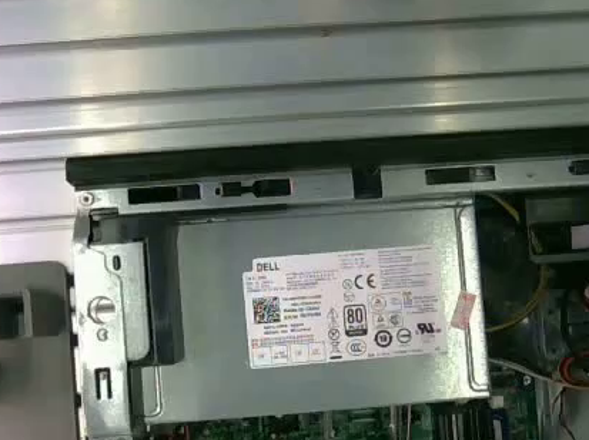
Can you estimate how wide the white sticker near (368, 304) actually is?

To grasp the white sticker near (368, 304), the gripper must open about 0.041 meters.

How much does the white sticker near (368, 304) measure along its longest side?

From one end to the other, the white sticker near (368, 304) is roughly 0.076 meters.

From the camera, how far is the white sticker near (368, 304)?

The camera sees the white sticker near (368, 304) at a depth of 0.221 meters.

